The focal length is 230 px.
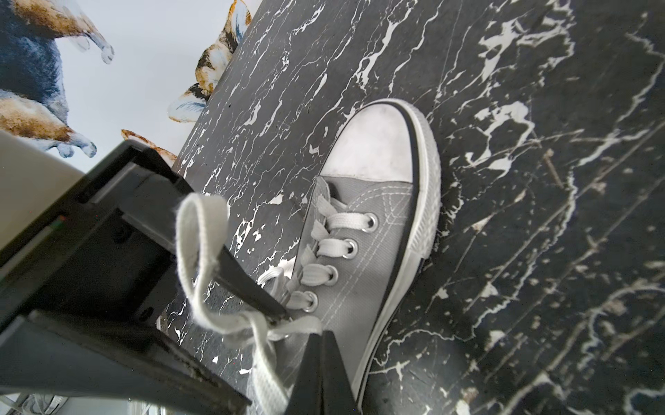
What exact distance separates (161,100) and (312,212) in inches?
22.60

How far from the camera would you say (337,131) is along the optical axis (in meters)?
0.220

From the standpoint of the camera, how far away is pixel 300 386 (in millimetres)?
69

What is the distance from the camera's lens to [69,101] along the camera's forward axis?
0.454 meters

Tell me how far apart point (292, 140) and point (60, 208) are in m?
0.193

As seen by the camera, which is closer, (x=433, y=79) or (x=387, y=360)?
(x=387, y=360)

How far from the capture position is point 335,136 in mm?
219

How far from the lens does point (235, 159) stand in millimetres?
341

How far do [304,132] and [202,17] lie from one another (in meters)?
0.460

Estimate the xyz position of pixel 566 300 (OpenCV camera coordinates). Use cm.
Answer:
(10.5, 3.6, 10.0)

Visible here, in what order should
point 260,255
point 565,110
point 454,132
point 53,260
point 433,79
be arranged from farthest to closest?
1. point 260,255
2. point 433,79
3. point 454,132
4. point 565,110
5. point 53,260

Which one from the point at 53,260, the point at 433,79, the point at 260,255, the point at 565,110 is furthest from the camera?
the point at 260,255

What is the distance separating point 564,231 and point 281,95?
301 millimetres

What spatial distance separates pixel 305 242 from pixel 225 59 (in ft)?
1.932

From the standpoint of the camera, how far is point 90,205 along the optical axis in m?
0.105

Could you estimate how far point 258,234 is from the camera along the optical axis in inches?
9.95

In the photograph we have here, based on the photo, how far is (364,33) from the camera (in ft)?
0.778

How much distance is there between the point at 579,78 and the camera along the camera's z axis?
0.119 m

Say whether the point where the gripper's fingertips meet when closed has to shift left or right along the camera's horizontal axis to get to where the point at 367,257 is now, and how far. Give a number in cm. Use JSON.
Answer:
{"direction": "right", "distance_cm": 1.8}

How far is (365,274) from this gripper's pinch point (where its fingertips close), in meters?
0.036

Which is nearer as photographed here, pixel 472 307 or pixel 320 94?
pixel 472 307

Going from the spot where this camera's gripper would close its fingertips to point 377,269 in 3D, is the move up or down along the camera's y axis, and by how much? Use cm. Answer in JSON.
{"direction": "up", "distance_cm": 2.3}

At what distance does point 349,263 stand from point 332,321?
0.028 meters

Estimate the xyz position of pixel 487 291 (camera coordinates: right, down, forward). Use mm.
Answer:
(83, 38, 117)

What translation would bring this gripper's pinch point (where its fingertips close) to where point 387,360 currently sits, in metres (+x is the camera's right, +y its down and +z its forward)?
(0.033, 0.032, 0.043)

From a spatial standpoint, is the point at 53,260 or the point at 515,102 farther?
the point at 515,102

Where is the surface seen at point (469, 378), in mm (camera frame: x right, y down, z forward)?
(71, 76, 112)
